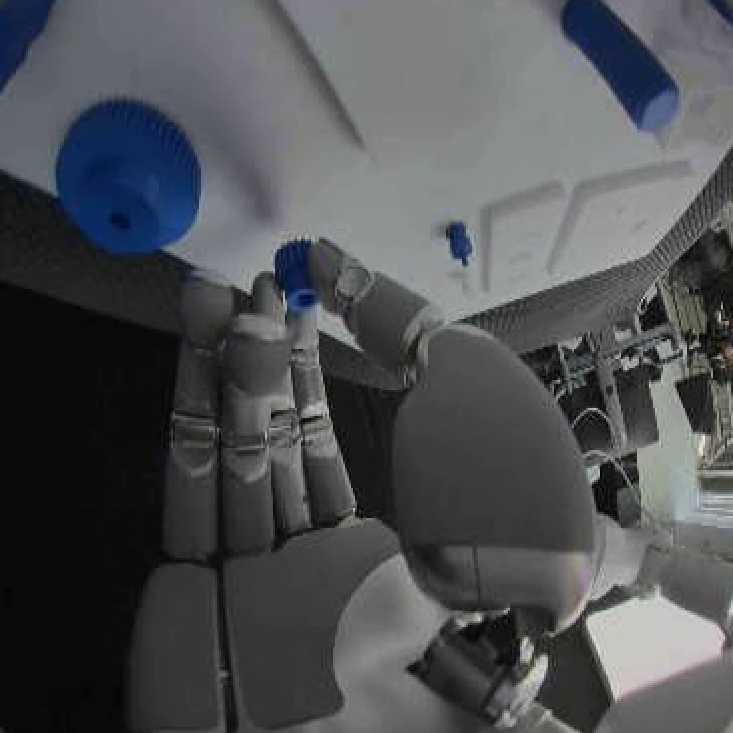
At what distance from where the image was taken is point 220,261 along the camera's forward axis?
140mm

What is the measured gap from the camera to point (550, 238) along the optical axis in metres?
0.17

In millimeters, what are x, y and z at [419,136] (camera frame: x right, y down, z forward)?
(20, -67, 83)

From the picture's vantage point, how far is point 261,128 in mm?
79

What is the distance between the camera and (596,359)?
37.96 inches

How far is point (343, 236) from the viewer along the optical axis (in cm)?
14.6

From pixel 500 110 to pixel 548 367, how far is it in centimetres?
155.3

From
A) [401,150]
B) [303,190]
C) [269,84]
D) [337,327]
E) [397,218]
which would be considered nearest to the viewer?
[269,84]

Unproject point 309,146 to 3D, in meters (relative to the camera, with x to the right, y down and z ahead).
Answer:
(-0.022, -0.070, 0.091)

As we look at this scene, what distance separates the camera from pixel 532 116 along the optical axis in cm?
8.4

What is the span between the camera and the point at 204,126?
0.07 metres

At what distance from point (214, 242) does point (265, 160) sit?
54 millimetres

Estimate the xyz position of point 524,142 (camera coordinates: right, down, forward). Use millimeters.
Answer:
(75, -84, 97)

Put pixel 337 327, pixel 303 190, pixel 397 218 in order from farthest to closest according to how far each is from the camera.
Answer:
1. pixel 337 327
2. pixel 397 218
3. pixel 303 190

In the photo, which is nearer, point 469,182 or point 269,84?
point 269,84

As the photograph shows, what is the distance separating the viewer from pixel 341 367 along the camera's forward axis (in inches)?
16.42

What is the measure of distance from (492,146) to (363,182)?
63 millimetres

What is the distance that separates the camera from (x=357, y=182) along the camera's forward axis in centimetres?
11.3

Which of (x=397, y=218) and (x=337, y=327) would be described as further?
(x=337, y=327)

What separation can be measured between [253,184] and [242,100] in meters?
0.04

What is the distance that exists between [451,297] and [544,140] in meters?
0.16

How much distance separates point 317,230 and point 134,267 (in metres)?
0.12

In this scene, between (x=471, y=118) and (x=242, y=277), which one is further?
(x=242, y=277)
